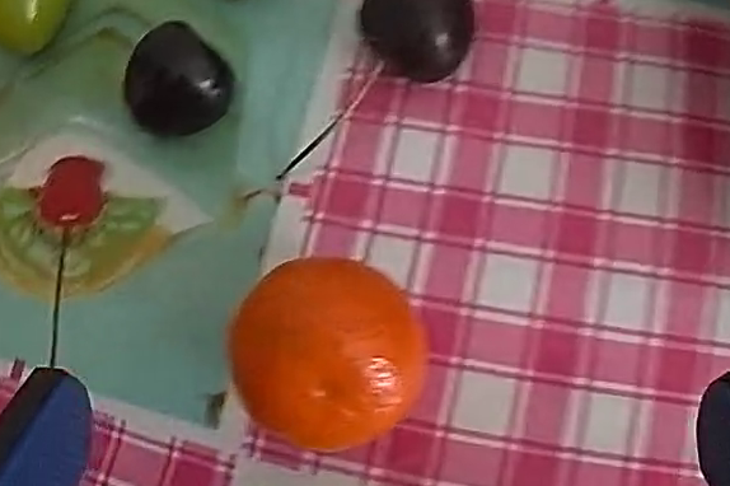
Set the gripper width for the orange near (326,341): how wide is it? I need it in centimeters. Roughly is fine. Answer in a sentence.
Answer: The real width of the orange near (326,341) is roughly 4 cm.
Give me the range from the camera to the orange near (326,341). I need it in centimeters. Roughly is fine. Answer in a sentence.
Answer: Looking through the camera, the orange near (326,341) is about 13 cm away.
